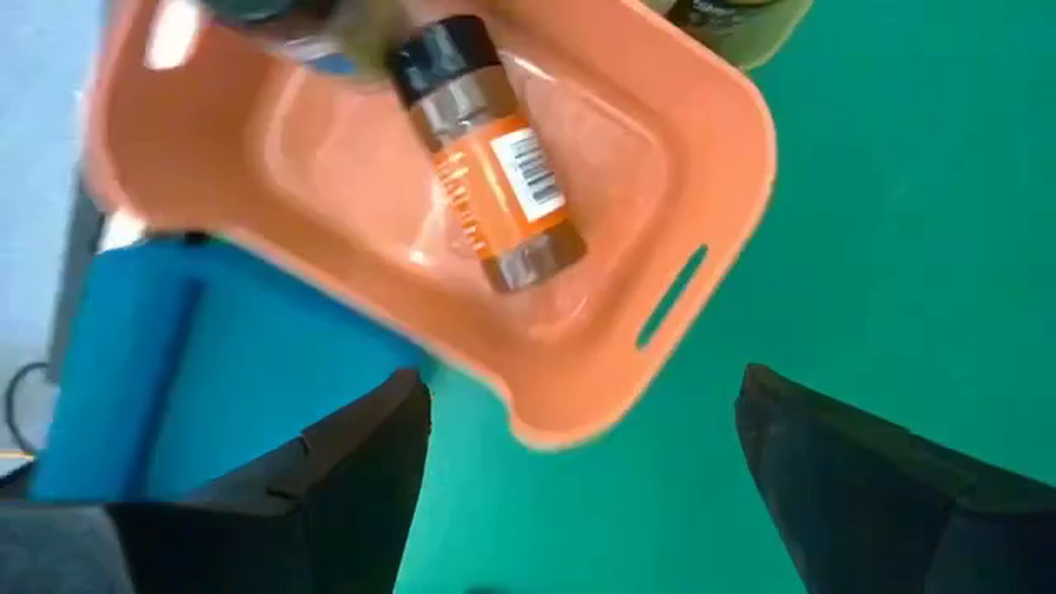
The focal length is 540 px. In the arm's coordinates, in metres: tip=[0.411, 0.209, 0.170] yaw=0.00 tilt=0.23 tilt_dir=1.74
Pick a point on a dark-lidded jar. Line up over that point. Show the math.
Dark-lidded jar: pixel (497, 175)
Spot straight below the gripper: (568, 305)
Offset right in the picture ≈ -0.027 m
Offset up in the picture ≈ 0.055 m
Picture right, in the arm's axes = (cos(yaw), sin(yaw)) = (cos(0.00), sin(0.00)) = (1.000, 0.000)
Picture up, in the arm's axes = (-sin(yaw), cos(yaw)) = (0.000, 1.000)
Move = offset right × picture right + offset up × picture up = -0.027 × (1.000, 0.000) + 0.055 × (0.000, 1.000) = (-0.027, 0.055) m
Goal = tip + move = (0.411, 0.209) + (-0.027, 0.055) = (0.384, 0.264) m
Distance to move = √((-0.027)² + 0.055²) = 0.061 m
Lined up before the move (within 0.02 m)? 0.061 ≥ 0.02, so no
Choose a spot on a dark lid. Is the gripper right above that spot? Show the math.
Dark lid: pixel (449, 48)
Spot straight below the gripper: (568, 305)
Offset right in the picture ≈ -0.044 m
Offset up in the picture ≈ 0.100 m
Picture right, in the arm's axes = (cos(yaw), sin(yaw)) = (cos(0.00), sin(0.00)) = (1.000, 0.000)
Picture up, in the arm's axes = (-sin(yaw), cos(yaw)) = (0.000, 1.000)
Move = offset right × picture right + offset up × picture up = -0.044 × (1.000, 0.000) + 0.100 × (0.000, 1.000) = (-0.044, 0.100) m
Goal = tip + move = (0.411, 0.209) + (-0.044, 0.100) = (0.367, 0.309) m
Distance to move = √((-0.044)² + 0.100²) = 0.109 m
Lined up (within 0.02 m)? 0.109 ≥ 0.02, so no
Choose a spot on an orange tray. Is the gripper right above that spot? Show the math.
Orange tray: pixel (251, 150)
Spot straight below the gripper: (568, 305)
Offset right in the picture ≈ -0.137 m
Offset up in the picture ≈ 0.070 m
Picture right, in the arm's axes = (cos(yaw), sin(yaw)) = (cos(0.00), sin(0.00)) = (1.000, 0.000)
Picture up, in the arm's axes = (-sin(yaw), cos(yaw)) = (0.000, 1.000)
Move = offset right × picture right + offset up × picture up = -0.137 × (1.000, 0.000) + 0.070 × (0.000, 1.000) = (-0.137, 0.070) m
Goal = tip + move = (0.411, 0.209) + (-0.137, 0.070) = (0.274, 0.279) m
Distance to move = √((-0.137)² + 0.070²) = 0.154 m
Lined up (within 0.02 m)? 0.154 ≥ 0.02, so no
